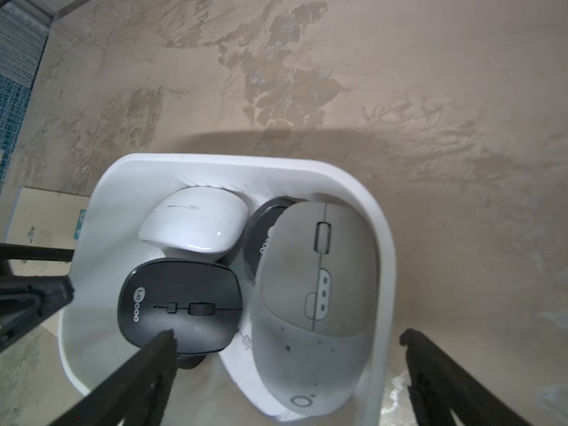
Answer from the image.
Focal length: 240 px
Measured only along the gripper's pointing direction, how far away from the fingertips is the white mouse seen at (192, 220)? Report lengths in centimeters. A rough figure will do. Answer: Something like 10 centimeters.
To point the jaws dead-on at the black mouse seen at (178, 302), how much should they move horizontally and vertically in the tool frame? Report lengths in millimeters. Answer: Go 75 millimeters to the left and 33 millimeters down.
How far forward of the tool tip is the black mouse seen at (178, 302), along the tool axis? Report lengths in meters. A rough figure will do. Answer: Looks like 0.05 meters.
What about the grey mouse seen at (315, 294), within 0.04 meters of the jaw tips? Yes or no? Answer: Yes
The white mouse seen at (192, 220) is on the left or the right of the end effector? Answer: Easy: left.
